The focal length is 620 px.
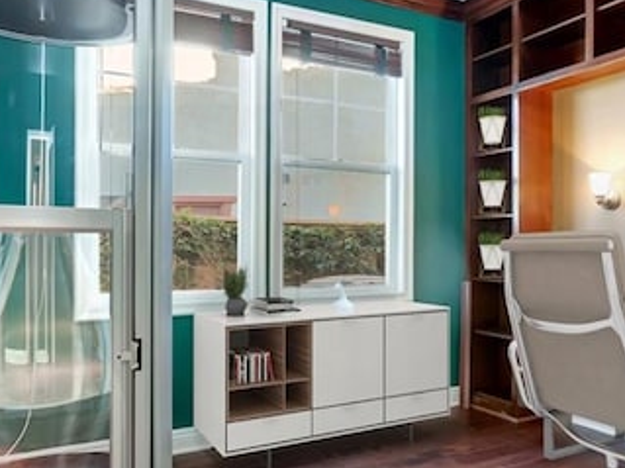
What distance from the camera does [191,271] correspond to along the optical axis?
11.2ft

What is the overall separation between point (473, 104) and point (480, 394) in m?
1.95

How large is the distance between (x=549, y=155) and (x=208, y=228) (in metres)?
2.18

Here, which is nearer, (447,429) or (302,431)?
(302,431)

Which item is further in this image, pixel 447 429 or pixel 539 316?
pixel 447 429

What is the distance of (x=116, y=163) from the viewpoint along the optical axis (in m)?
2.46

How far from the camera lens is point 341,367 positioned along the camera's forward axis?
3154 millimetres

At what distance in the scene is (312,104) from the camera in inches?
151

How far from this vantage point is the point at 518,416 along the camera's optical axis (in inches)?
145

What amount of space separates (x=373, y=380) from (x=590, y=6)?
7.63 ft

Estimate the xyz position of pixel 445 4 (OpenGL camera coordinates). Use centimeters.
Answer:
(89, 149, -419)

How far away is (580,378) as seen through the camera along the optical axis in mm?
2161

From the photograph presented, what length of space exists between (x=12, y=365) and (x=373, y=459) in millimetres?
1782

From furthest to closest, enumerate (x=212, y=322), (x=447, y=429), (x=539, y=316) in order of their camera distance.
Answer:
(x=447, y=429)
(x=212, y=322)
(x=539, y=316)

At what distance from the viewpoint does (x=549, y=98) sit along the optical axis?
3.96 metres

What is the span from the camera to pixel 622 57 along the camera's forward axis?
3.20 meters

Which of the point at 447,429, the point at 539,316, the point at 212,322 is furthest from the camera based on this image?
the point at 447,429

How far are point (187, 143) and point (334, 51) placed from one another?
110 centimetres

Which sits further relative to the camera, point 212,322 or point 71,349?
point 212,322

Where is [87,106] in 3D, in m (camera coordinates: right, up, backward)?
(-0.85, 0.48, -2.47)

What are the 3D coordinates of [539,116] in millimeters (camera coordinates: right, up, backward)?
(1436, 730, -3908)

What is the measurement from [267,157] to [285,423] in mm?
1502

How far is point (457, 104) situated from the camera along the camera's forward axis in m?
4.27
